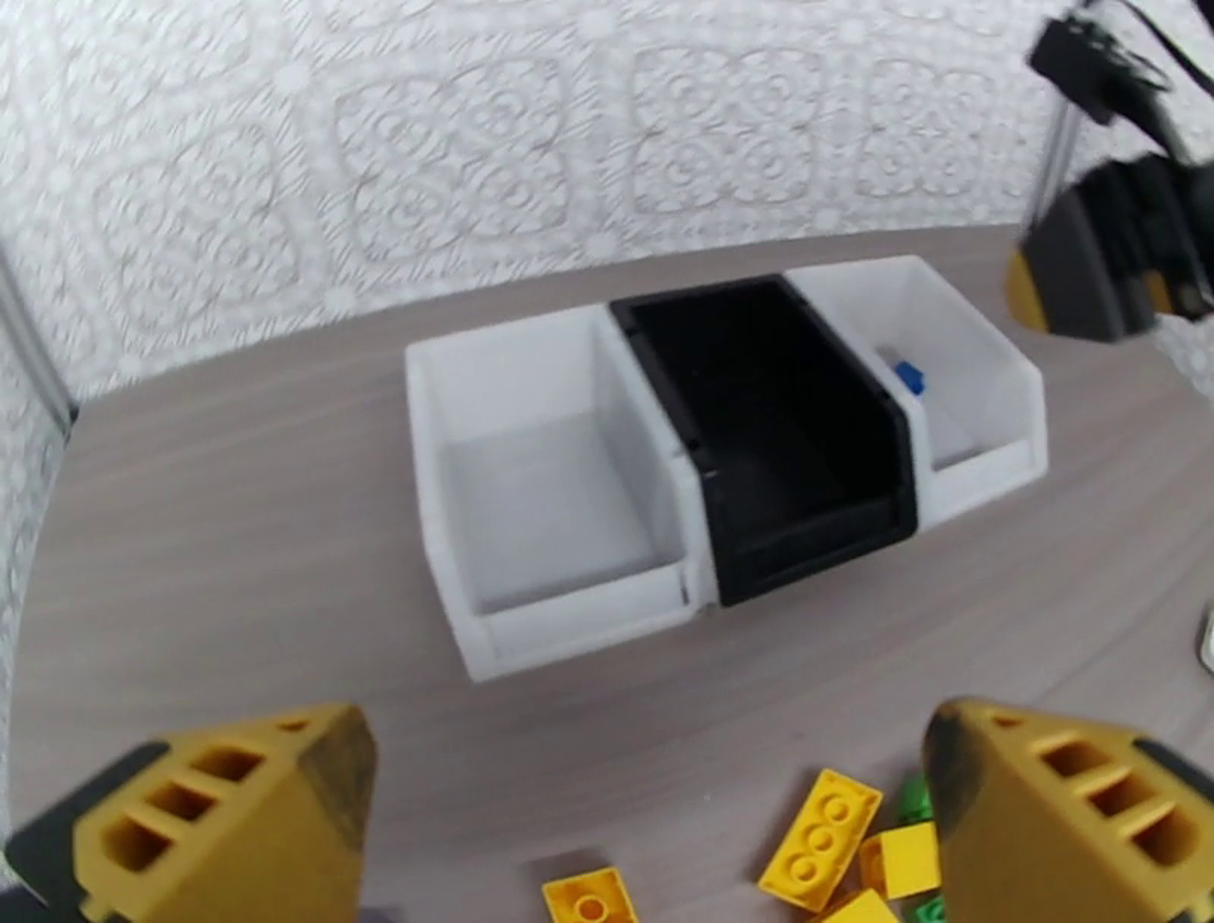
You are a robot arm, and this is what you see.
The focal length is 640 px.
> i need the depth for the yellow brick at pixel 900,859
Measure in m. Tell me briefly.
Close to 0.197 m.
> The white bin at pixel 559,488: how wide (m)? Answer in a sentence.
That'd be about 0.121 m.
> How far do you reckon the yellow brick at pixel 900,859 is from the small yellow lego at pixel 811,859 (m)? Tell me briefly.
Estimated: 0.040 m.
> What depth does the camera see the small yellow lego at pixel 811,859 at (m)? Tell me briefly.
Approximately 0.217 m.
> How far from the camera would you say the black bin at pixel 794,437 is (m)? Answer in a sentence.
I'd say 0.399 m.
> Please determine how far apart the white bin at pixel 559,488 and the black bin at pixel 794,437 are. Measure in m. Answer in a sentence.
The distance is about 0.151 m.
